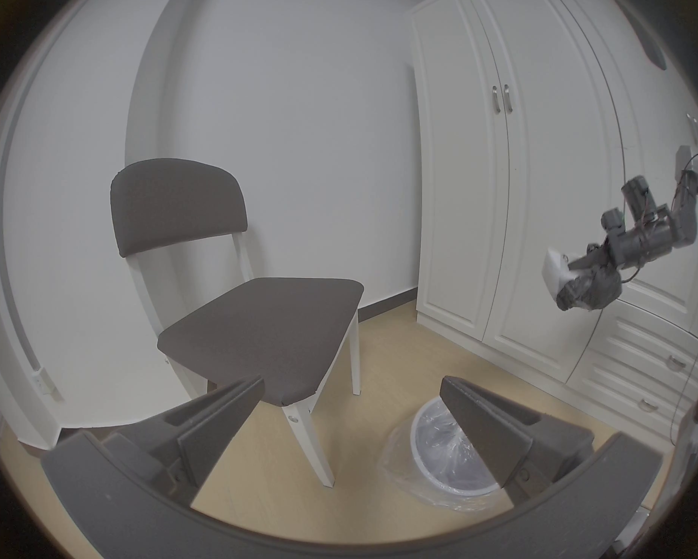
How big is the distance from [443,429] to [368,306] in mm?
811

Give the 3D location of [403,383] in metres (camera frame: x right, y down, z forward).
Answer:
(0.215, 0.407, 0.688)

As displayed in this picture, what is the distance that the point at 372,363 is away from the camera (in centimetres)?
80.9

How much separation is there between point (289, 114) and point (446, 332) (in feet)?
4.037

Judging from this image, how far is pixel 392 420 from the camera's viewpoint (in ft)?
1.780

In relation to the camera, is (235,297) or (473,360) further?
(473,360)

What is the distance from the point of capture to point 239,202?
52.8 centimetres

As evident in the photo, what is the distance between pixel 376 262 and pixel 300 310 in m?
0.753

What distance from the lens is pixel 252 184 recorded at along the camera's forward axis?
0.648m

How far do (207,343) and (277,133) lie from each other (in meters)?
0.767

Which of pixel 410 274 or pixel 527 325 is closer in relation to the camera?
pixel 527 325

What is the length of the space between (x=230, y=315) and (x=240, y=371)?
179 millimetres

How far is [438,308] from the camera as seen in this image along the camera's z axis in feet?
3.015

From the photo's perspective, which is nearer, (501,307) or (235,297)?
(235,297)

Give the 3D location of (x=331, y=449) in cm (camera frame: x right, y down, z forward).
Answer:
(-5.2, 50.2, 45.8)

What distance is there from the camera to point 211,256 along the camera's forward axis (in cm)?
63.0

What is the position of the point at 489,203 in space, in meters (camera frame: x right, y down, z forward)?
(0.519, -0.284, 0.597)

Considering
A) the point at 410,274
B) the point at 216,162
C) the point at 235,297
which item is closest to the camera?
the point at 235,297

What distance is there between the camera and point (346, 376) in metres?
0.742

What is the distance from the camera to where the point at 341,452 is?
0.448 m

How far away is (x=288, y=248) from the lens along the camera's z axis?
79.4cm

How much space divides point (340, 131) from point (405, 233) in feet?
2.166

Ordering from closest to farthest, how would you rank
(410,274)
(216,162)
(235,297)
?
(235,297)
(216,162)
(410,274)
